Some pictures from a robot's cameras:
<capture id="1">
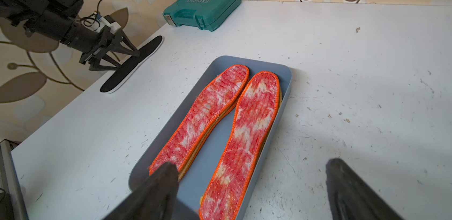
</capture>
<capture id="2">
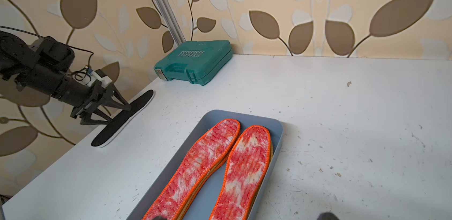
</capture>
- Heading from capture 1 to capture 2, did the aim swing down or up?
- Up.
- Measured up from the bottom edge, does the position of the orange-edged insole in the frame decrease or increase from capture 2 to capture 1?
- Increase.
